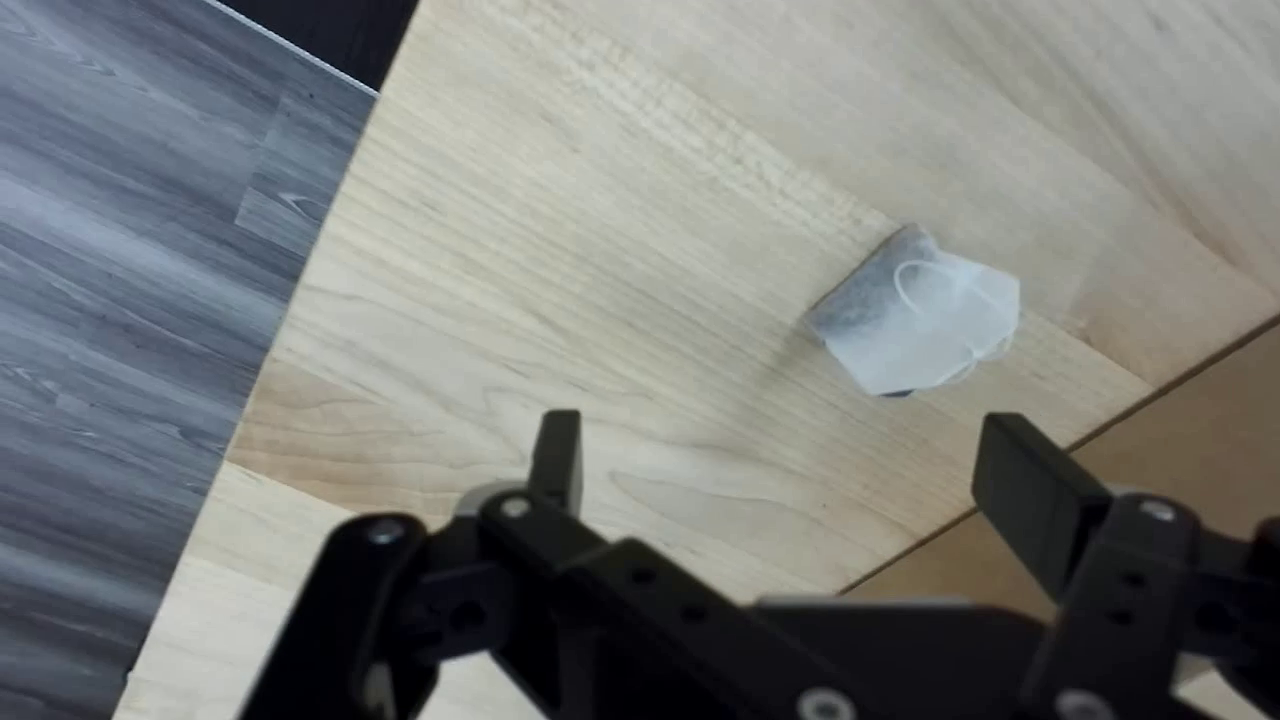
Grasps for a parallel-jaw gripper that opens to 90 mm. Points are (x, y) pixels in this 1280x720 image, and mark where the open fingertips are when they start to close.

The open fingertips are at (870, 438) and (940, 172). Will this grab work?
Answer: Yes

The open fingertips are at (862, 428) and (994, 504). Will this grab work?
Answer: No

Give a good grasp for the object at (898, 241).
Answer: [[791, 273], [1010, 345]]

